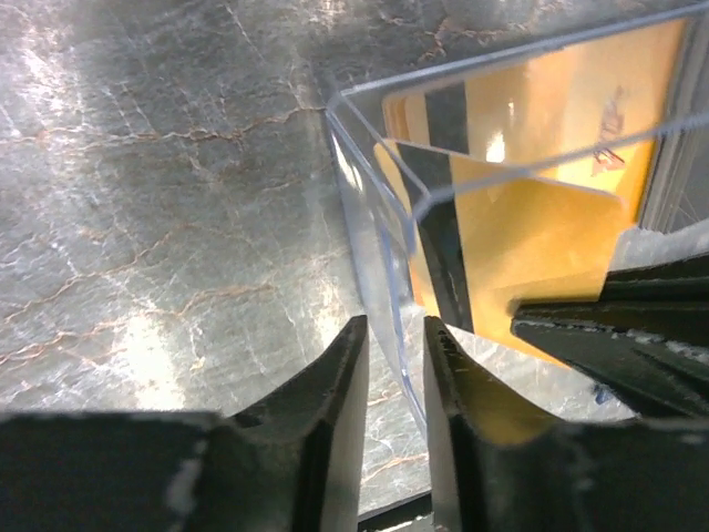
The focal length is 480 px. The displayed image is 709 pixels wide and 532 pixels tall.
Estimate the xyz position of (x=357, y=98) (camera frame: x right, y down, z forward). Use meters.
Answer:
(0.001, -0.047, 0.136)

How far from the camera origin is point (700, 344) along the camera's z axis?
0.088m

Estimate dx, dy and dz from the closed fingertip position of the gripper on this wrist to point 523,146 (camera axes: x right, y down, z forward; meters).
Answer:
(0.044, -0.059, 0.007)

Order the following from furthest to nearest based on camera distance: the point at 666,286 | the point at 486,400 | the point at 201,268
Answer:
the point at 201,268
the point at 666,286
the point at 486,400

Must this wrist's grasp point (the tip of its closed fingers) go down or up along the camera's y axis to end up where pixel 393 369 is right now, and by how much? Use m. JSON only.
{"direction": "down", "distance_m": 0.028}

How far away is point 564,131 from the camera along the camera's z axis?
0.159 meters

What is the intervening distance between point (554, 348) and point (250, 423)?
0.092m

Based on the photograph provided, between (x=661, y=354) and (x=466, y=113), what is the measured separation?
8.6 cm

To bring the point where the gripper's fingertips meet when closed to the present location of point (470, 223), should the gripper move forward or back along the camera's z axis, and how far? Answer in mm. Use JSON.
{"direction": "back", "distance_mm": 35}

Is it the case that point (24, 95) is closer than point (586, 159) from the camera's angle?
Yes

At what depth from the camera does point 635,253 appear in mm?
228

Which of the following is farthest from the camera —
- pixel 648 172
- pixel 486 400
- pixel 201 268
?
pixel 648 172

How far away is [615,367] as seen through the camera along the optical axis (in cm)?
11.8

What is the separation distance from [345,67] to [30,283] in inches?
4.13

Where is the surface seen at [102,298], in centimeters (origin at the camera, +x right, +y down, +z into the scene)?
(-7.5, 1.0, 15.1)

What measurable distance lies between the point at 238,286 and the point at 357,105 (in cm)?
7.0

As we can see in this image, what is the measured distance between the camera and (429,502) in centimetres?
32.4

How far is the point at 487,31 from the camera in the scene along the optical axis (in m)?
0.136

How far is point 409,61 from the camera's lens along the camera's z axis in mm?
135

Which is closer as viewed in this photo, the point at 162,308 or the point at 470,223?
the point at 470,223

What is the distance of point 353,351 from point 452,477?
0.152 feet

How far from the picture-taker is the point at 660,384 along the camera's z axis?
0.367 feet

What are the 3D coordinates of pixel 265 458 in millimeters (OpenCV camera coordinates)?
(-8, 17, 43)

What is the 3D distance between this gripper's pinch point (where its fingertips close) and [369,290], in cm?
3.5

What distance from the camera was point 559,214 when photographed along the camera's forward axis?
0.098 meters

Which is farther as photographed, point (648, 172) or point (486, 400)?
point (648, 172)

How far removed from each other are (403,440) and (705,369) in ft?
0.607
